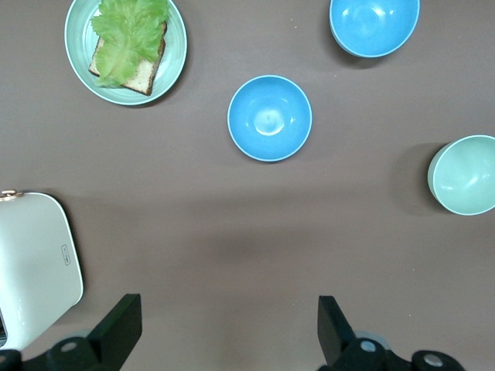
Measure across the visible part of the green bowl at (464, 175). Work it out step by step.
Physical span ~ 12.9 cm
Edges: (460, 138), (460, 215)
Span in pixels = 215 - 138 = 77 px
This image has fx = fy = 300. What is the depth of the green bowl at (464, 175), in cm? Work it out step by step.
Depth = focal length * physical span / span in pixels = 300 * 12.9 / 77 = 50.3 cm
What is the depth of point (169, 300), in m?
0.589
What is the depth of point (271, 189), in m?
0.544
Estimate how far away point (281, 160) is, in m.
0.534
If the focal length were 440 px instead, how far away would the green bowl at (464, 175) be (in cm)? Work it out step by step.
Depth = focal length * physical span / span in pixels = 440 * 12.9 / 77 = 73.7 cm
